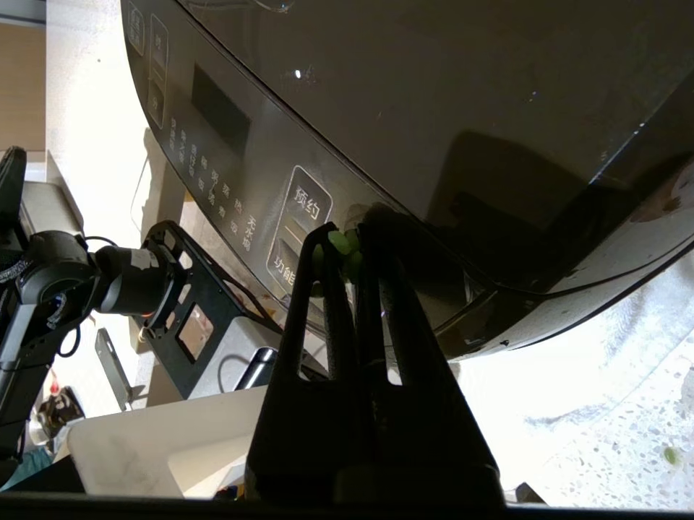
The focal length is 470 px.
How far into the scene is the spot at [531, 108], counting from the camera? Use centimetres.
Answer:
around 8.9 centimetres
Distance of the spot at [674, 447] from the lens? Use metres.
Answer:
around 0.257 metres
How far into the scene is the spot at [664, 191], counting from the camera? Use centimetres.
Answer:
around 8.4 centimetres
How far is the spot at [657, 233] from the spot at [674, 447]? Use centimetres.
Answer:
around 21.7 centimetres
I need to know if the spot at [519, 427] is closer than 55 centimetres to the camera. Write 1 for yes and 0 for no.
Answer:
1
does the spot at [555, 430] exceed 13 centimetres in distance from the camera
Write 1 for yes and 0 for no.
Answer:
1
